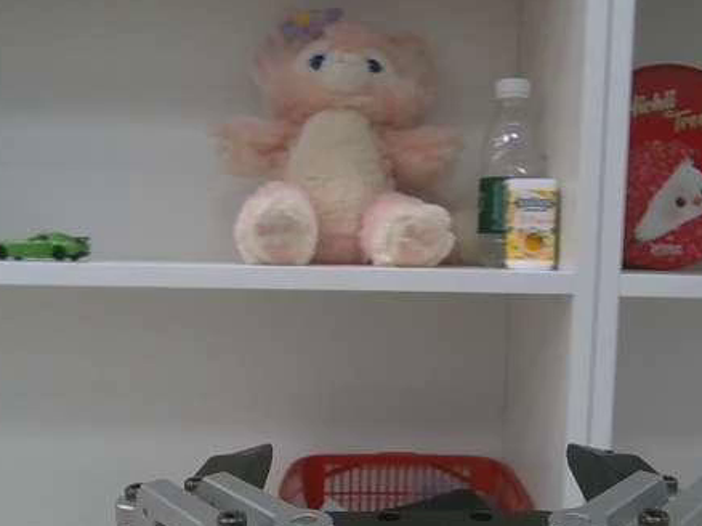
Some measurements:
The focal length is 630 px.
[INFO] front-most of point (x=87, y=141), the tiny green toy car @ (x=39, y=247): tiny green toy car @ (x=39, y=247)
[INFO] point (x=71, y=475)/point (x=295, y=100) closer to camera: point (x=295, y=100)
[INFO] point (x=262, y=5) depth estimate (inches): 29.2
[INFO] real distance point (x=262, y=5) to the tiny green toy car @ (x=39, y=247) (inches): 14.5
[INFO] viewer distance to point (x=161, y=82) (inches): 29.5
